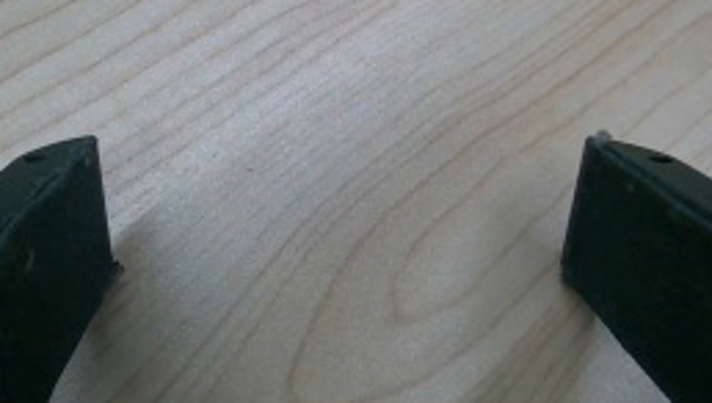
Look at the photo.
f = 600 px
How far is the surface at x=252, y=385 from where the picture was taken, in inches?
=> 3.7 in
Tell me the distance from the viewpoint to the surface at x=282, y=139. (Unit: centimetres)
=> 11.2 cm
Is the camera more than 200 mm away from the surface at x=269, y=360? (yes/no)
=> no
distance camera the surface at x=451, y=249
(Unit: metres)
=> 0.107 m
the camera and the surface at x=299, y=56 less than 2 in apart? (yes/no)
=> no
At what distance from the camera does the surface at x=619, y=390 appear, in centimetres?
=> 10.1 cm
